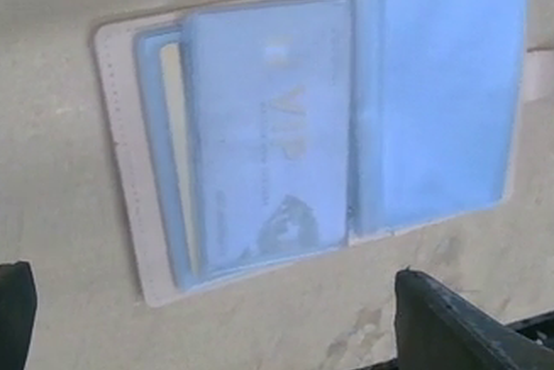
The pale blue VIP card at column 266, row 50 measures 0.057 m across.
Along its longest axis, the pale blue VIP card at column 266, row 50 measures 0.093 m.
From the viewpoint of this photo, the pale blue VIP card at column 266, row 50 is 0.237 m away.
